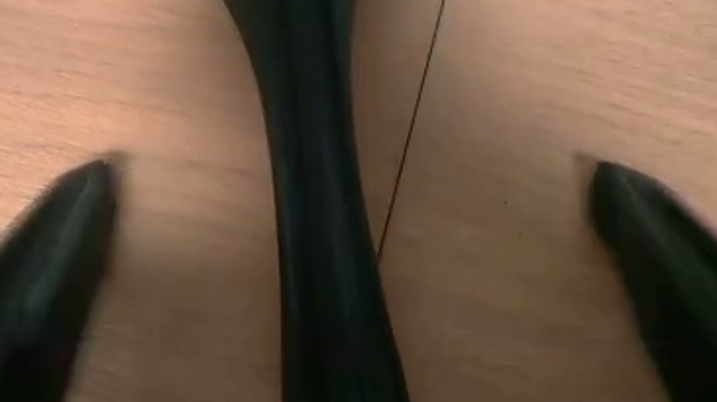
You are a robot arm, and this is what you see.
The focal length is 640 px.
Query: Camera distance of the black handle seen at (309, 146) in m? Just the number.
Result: 0.125
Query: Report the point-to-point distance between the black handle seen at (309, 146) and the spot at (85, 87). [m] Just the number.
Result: 0.058
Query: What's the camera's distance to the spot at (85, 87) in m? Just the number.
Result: 0.142
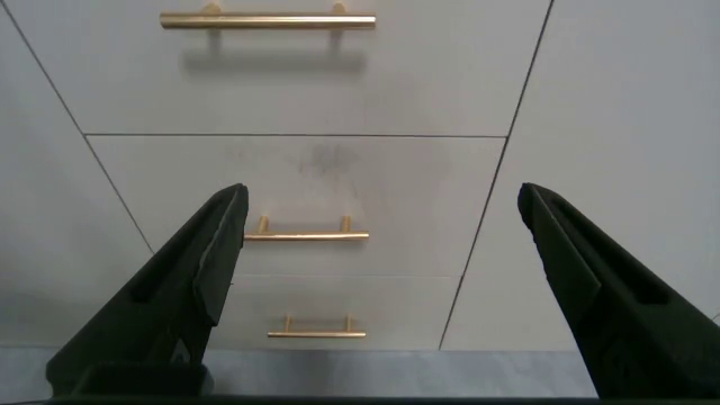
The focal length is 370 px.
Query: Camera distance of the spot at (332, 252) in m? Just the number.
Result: 0.492
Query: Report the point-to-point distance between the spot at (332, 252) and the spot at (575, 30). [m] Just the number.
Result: 0.355
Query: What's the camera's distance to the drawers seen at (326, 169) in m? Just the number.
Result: 0.385
